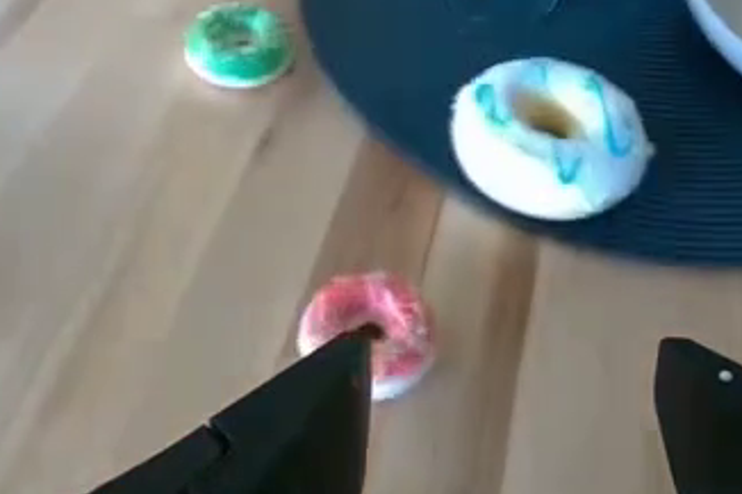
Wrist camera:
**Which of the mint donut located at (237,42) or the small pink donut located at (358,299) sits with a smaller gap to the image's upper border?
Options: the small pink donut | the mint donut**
the mint donut

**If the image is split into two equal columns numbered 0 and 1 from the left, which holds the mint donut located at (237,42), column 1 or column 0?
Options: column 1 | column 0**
column 0

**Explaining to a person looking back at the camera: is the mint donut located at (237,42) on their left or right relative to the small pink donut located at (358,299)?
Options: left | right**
right

